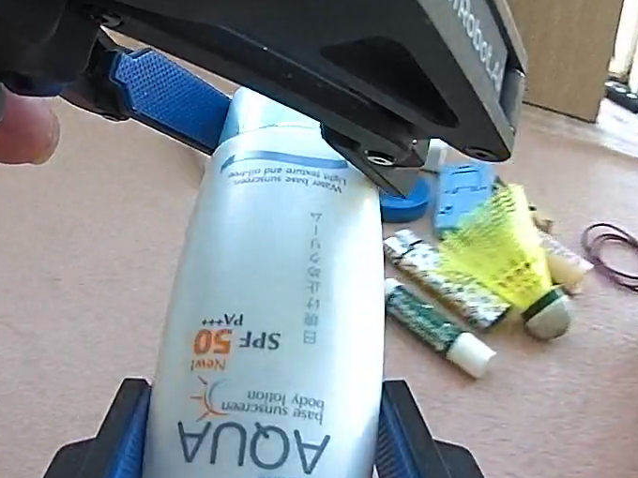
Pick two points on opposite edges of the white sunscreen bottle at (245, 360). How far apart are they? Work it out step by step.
Physical span ≈ 4.4 cm
Edges: (162, 348), (380, 380)
Span in the image = sqrt((380 - 162)^2 + (380 - 348)^2) = 220 px
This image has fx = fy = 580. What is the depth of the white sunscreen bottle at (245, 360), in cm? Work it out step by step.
Distance from the camera = focal length * physical span / span in the image = 580 * 4.4 / 220 = 11.6 cm
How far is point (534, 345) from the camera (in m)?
0.281
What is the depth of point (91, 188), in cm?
39.9
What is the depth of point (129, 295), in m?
0.318
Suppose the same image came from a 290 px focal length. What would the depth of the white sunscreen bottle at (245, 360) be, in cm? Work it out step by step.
Distance from the camera = focal length * physical span / span in the image = 290 * 4.4 / 220 = 5.8 cm
